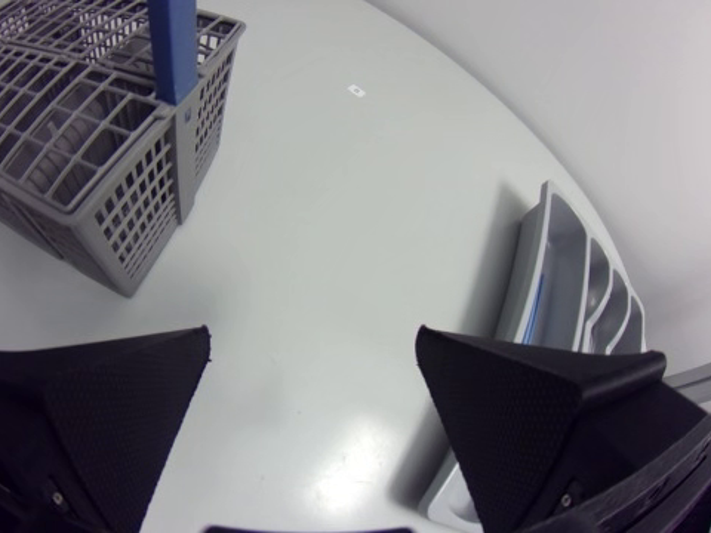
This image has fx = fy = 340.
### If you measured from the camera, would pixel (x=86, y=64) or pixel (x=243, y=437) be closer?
pixel (x=86, y=64)

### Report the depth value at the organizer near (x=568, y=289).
32 cm

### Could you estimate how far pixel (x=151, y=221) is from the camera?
16 cm

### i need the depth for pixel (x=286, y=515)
17 cm

